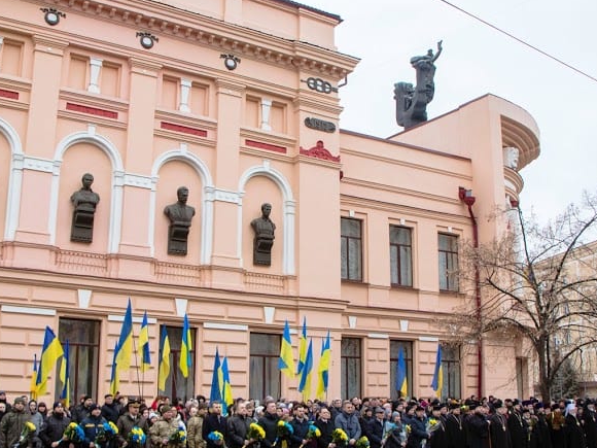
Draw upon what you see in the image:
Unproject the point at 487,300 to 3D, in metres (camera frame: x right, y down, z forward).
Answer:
(7.14, 2.88, 31.72)

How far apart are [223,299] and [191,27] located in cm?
842

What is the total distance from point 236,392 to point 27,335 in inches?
255

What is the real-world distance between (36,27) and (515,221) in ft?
64.6

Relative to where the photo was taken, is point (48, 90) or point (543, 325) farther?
point (543, 325)

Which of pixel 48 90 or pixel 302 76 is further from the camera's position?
pixel 302 76

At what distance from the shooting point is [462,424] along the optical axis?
71.1ft

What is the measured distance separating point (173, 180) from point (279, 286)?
482cm

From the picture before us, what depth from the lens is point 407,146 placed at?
106 feet

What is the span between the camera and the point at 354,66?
29271 mm

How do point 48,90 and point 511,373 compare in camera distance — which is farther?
point 511,373

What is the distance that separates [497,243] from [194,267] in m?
11.9

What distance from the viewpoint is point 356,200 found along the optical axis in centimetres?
3047

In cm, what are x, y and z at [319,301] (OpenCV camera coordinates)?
(68, 250, 2701)

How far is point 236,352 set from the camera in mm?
25097

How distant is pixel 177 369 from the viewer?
80.6 ft

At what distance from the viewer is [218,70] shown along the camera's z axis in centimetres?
2655

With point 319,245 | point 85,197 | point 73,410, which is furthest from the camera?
point 319,245

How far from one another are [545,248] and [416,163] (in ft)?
20.0

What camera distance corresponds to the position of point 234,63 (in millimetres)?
26992

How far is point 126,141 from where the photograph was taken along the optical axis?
24.6m

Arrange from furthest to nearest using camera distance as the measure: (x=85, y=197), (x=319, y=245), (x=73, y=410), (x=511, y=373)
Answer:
1. (x=511, y=373)
2. (x=319, y=245)
3. (x=85, y=197)
4. (x=73, y=410)

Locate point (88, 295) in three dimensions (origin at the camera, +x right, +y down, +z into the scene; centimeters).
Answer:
(-580, 196, 2282)
